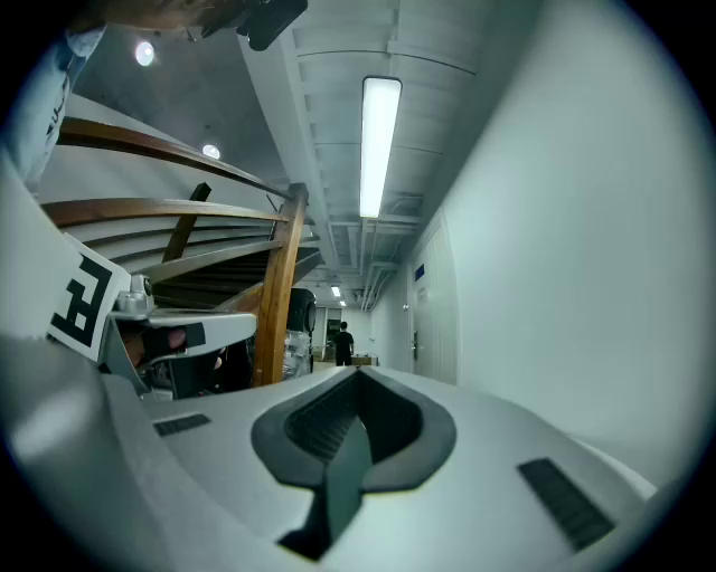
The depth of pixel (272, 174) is 146.2 centimeters.
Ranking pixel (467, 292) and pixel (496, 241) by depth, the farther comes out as pixel (467, 292).
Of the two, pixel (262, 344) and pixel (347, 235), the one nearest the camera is pixel (262, 344).
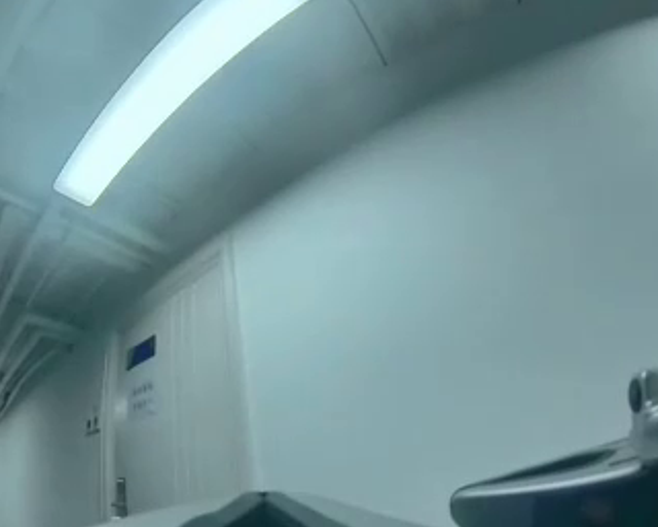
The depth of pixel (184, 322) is 116.2 centimeters.
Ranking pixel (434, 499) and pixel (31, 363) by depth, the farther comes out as pixel (31, 363).
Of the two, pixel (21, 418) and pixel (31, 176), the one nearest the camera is pixel (31, 176).
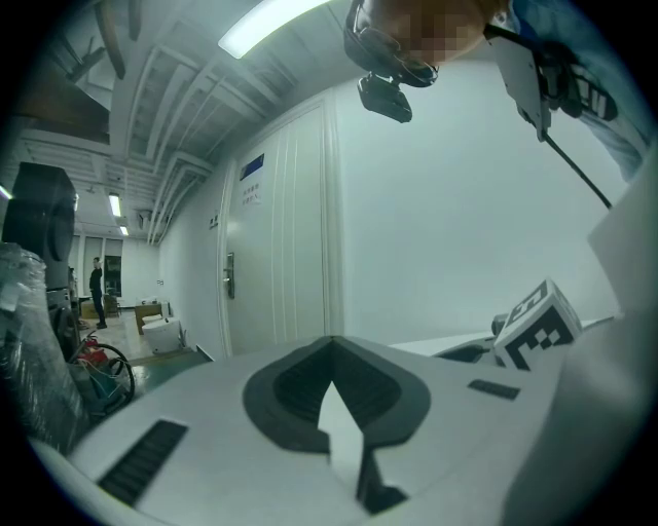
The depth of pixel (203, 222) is 130.5 centimeters.
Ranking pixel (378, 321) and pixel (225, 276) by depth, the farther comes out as pixel (225, 276).
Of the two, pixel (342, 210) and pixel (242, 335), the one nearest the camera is pixel (342, 210).
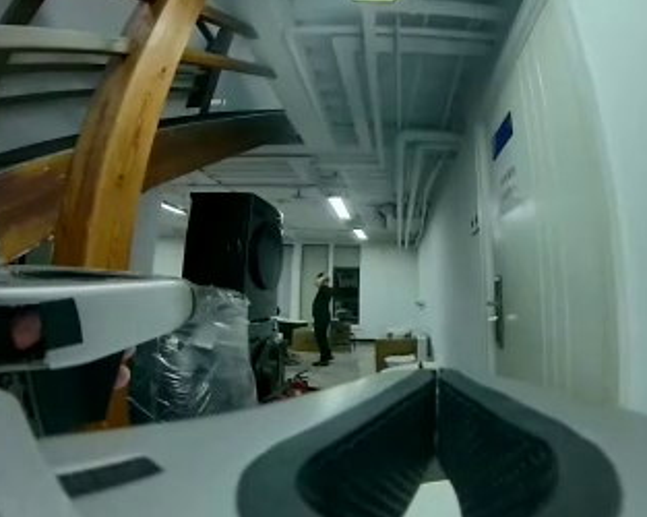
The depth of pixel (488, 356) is 130.0 centimeters.
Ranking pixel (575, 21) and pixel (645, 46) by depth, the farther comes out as pixel (575, 21).
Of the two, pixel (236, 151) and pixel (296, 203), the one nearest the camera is pixel (236, 151).
